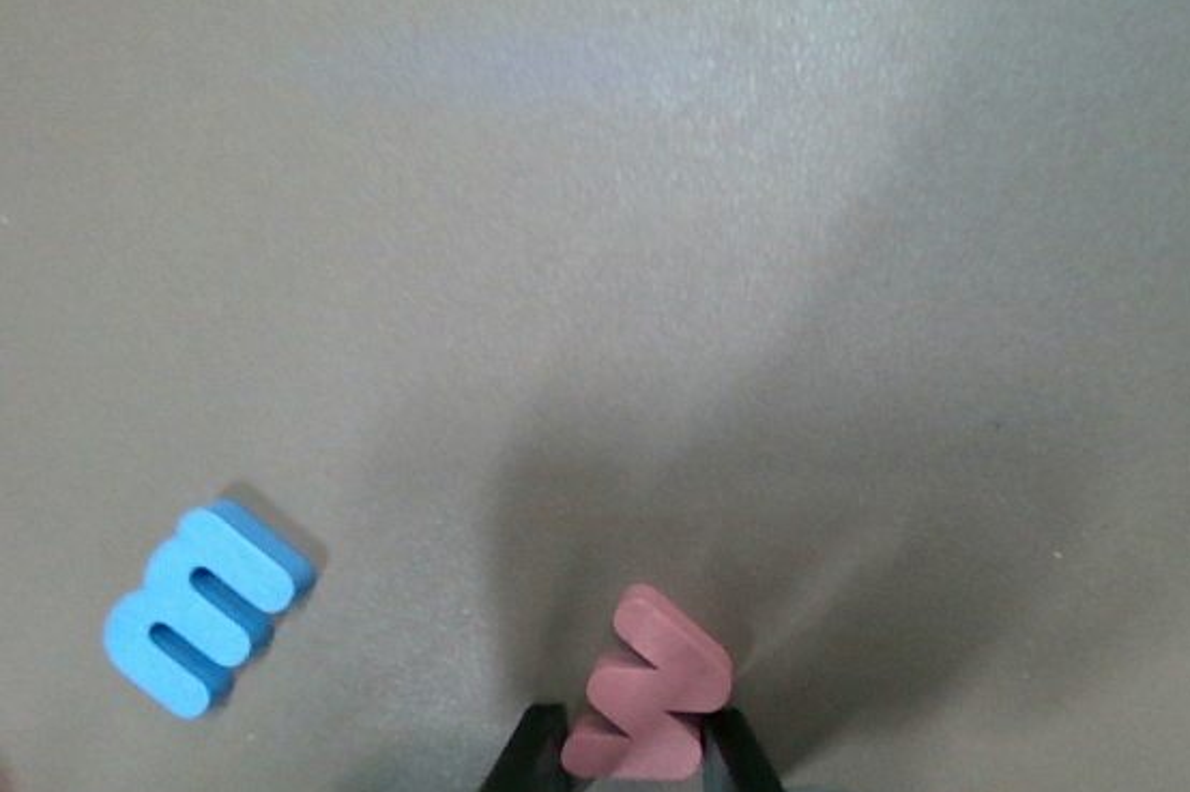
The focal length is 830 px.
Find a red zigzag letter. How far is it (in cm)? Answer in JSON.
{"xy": [651, 698], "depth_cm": 14.5}
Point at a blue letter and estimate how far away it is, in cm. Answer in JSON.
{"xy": [205, 608], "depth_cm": 14.9}
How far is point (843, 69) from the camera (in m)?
0.136
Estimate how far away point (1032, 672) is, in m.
0.150
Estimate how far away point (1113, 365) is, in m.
0.141
